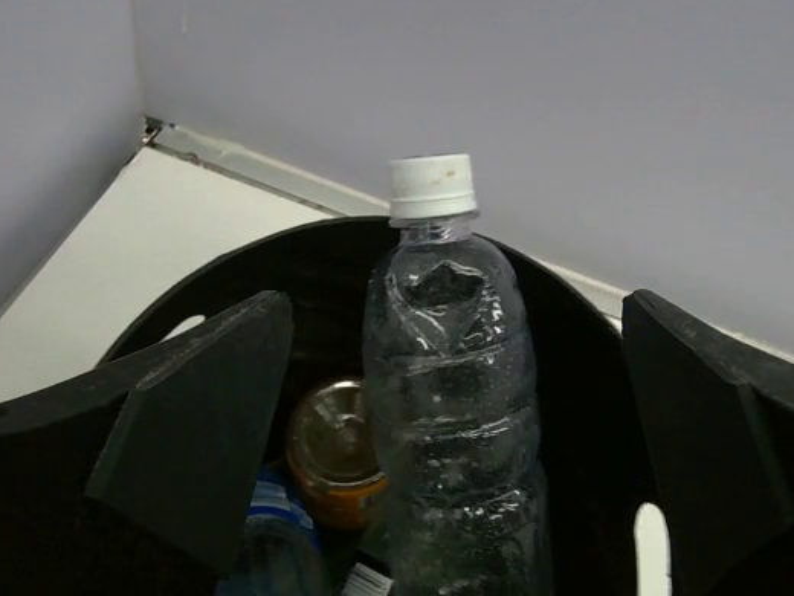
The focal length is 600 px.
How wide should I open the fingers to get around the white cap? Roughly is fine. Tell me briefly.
28 millimeters wide.

